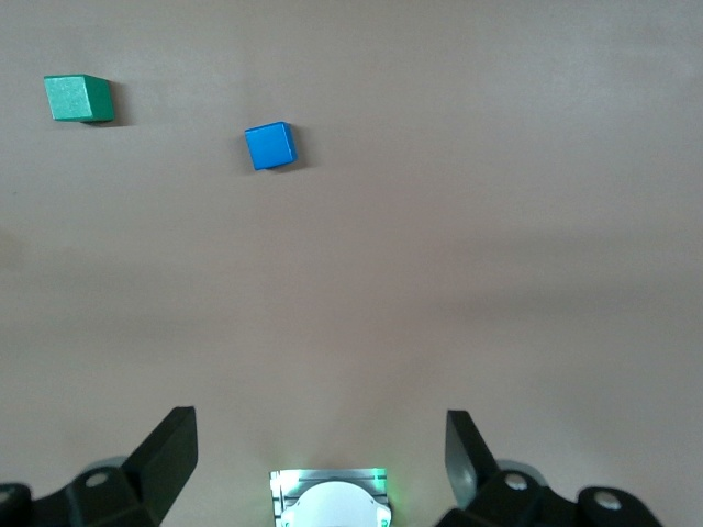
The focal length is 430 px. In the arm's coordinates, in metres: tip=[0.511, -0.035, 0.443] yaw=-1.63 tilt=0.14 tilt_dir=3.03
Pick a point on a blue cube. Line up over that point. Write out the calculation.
Blue cube: pixel (271, 147)
Going straight down, the gripper lands at: (345, 227)
Offset right in the image ~ -0.089 m
Offset up in the image ~ 0.108 m
Image right, in the arm's axes = (cos(yaw), sin(yaw)) = (cos(-1.63), sin(-1.63)) = (-0.059, -0.998)
Image up, in the arm's axes = (-sin(yaw), cos(yaw)) = (0.998, -0.059)
Move = offset right * image right + offset up * image up = -0.089 * (-0.059, -0.998) + 0.108 * (0.998, -0.059) = (0.113, 0.082) m
New position = tip + move = (0.511, -0.035) + (0.113, 0.082) = (0.624, 0.047) m
Distance to move = sqrt(0.113**2 + 0.082**2) = 0.140 m
Lined up already (within 0.02 m)? 0.140 >= 0.02, so no
